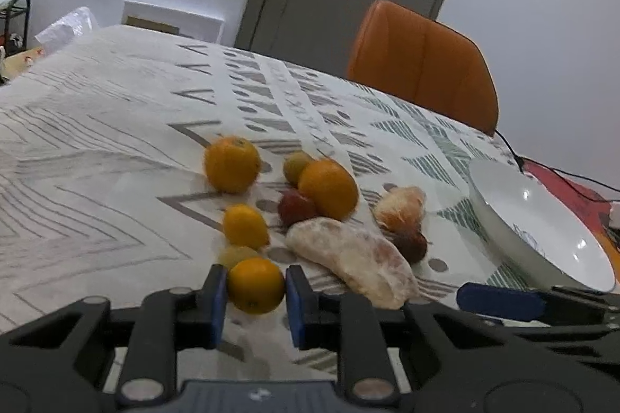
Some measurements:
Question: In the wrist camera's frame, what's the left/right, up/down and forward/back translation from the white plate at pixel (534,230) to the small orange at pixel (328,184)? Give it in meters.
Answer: 0.266m to the left, 0.053m up and 0.109m back

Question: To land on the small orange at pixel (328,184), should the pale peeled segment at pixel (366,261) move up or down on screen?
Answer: up

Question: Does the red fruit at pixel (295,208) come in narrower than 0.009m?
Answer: no

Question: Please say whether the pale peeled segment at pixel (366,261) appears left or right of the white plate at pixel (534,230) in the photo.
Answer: left

